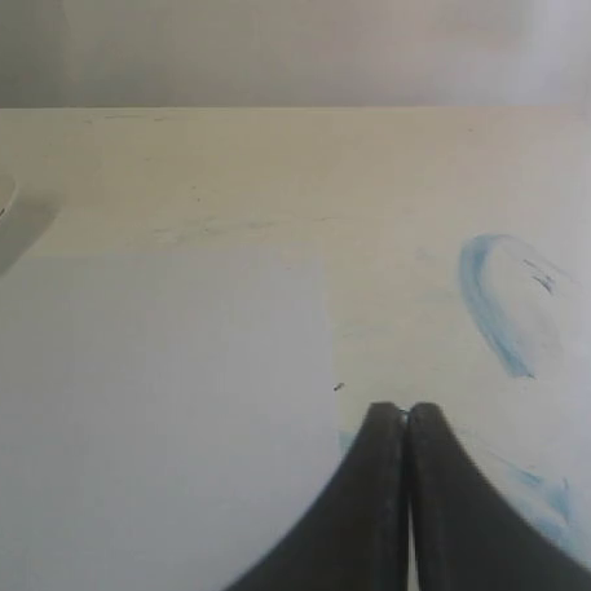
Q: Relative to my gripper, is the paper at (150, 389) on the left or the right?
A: Left.
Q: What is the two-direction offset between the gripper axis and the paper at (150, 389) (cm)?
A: 12.6 cm left; 9.7 cm down.
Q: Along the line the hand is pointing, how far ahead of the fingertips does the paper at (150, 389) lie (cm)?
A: 19.7 cm.
